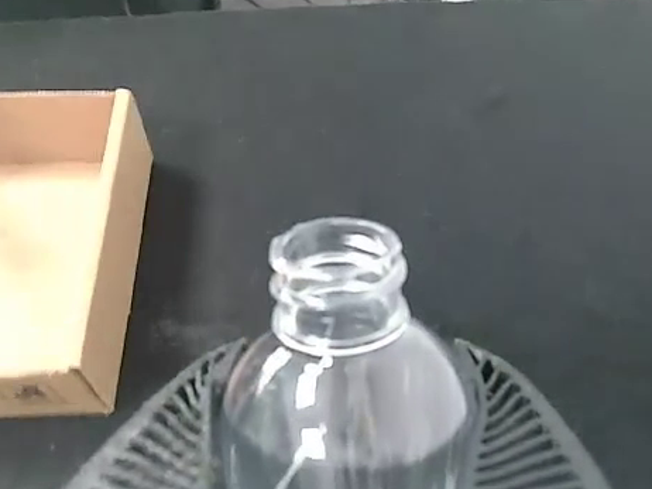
The spot at pixel x=645, y=395 lies at roughly 28.7 cm from the camera.
The spot at pixel x=52, y=397 is at a depth of 27.8 cm.
The Euclidean distance from the spot at pixel x=9, y=171 to the spot at pixel x=631, y=322 measures 34.3 cm.
Measured from the camera, the spot at pixel x=573, y=379 is 29.2 cm away.
distance from the spot at pixel x=82, y=294 to the spot at pixel x=645, y=395 is roughly 25.3 cm
